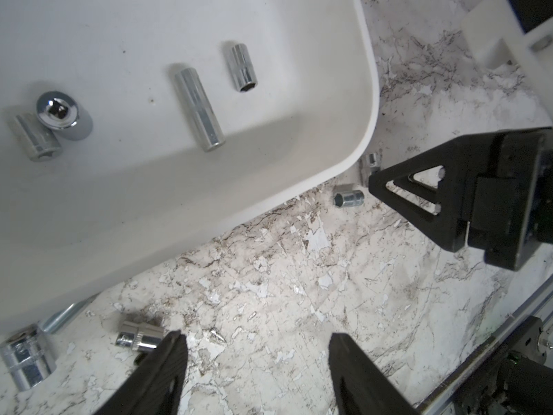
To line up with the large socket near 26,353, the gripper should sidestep left.
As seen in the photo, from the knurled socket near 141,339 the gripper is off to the right.
